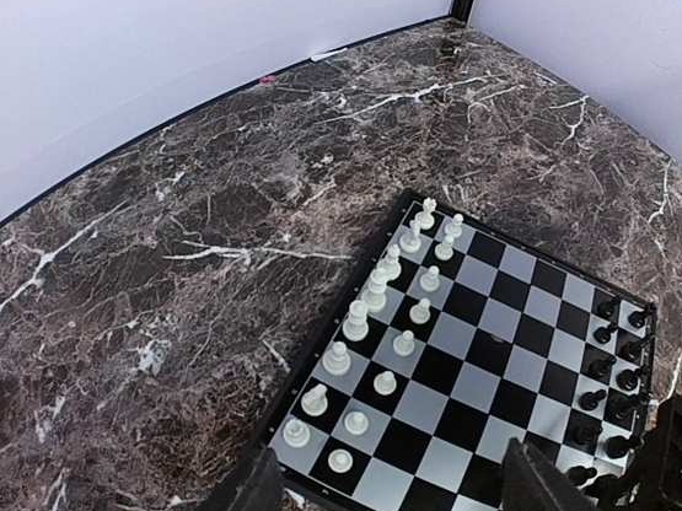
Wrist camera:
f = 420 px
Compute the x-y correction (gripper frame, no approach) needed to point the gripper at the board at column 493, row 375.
right 8.1 cm; down 12.6 cm
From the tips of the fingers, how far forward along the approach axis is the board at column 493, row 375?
~17.4 cm
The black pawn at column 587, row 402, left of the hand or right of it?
right
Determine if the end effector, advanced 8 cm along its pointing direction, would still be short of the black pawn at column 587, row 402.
yes
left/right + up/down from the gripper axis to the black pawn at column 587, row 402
right 15.7 cm; down 14.2 cm
